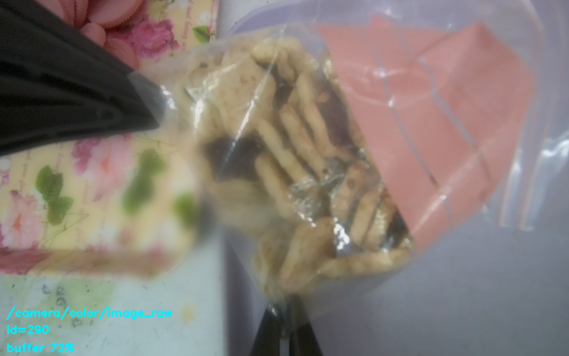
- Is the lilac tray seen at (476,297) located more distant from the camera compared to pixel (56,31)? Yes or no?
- Yes
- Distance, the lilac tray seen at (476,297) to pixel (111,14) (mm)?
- They're about 251 millimetres apart.
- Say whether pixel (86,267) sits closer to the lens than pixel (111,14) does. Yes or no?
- Yes
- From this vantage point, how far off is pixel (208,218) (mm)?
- The camera is 112 millimetres from pixel (208,218).
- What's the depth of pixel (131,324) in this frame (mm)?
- Depth: 107 millimetres.
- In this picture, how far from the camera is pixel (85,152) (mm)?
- Roughly 128 millimetres from the viewpoint.
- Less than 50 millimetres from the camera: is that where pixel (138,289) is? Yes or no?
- No
